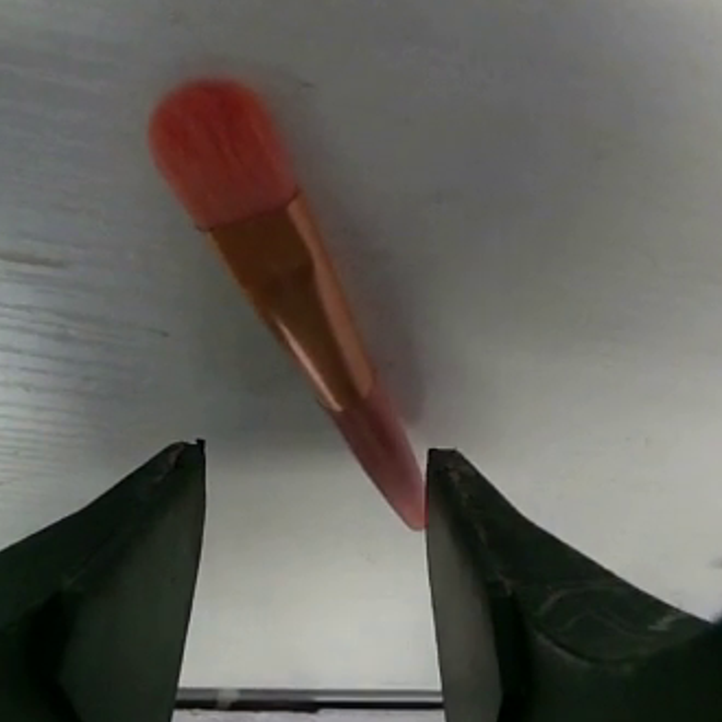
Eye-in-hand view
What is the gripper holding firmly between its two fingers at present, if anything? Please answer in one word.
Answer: Nothing
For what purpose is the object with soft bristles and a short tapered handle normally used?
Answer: It is normally used for applying makeup.
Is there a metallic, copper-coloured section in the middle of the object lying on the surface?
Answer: Yes, there is.
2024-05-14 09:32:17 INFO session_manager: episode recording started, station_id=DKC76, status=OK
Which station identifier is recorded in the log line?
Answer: The recorded station identifier is DKC76.
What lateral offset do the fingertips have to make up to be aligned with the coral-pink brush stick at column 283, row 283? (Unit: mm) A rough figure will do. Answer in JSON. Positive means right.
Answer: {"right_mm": -3}
